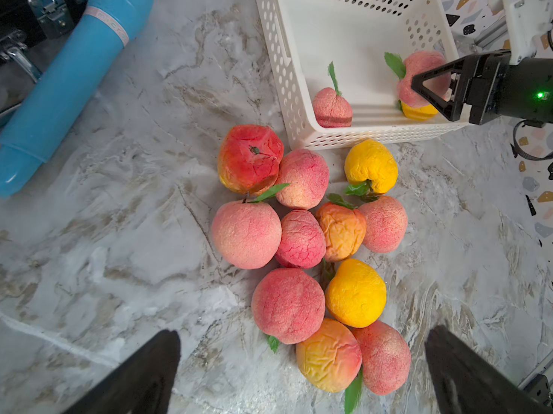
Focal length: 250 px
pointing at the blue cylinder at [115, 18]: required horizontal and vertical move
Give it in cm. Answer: left 17.8 centimeters and up 12.2 centimeters
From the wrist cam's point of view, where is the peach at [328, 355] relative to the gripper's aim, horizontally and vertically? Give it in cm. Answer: right 2.5 centimeters and down 15.6 centimeters
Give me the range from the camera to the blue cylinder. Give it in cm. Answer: ~24.1 centimeters
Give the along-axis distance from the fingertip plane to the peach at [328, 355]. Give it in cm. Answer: ~9.7 centimeters
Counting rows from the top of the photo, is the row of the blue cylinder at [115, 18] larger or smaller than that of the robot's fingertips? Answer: smaller
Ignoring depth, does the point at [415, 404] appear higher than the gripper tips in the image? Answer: no
